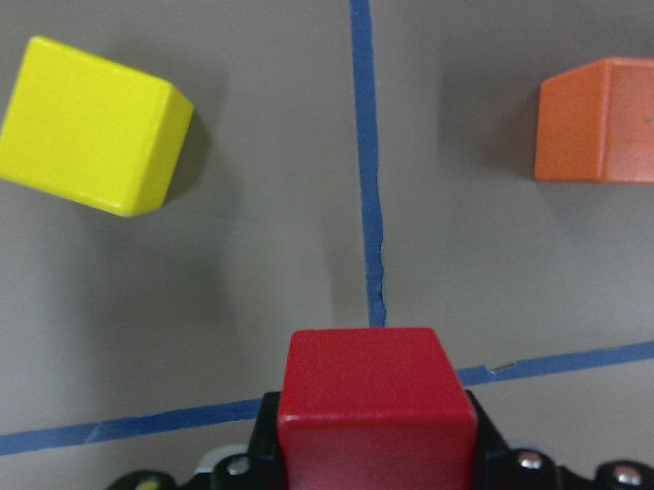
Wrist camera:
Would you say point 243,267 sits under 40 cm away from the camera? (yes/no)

yes

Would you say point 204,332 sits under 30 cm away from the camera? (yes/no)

yes

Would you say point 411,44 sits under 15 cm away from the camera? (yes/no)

no

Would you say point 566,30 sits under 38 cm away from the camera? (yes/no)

yes

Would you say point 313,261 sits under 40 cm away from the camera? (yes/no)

yes

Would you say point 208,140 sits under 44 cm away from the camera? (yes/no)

yes

